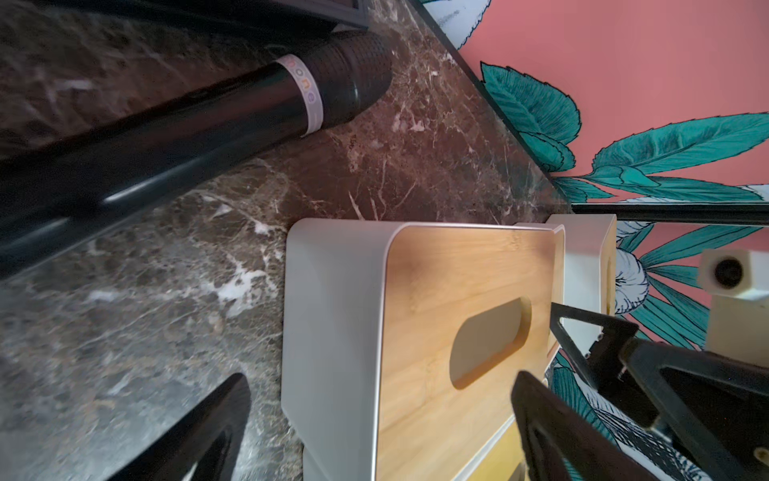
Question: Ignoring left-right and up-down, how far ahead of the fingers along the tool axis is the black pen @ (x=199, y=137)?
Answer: 5.6 centimeters

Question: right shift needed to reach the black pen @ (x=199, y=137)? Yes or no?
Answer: no

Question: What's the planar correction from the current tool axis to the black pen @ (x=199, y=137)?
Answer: left: 7.5 centimeters / up: 7.0 centimeters

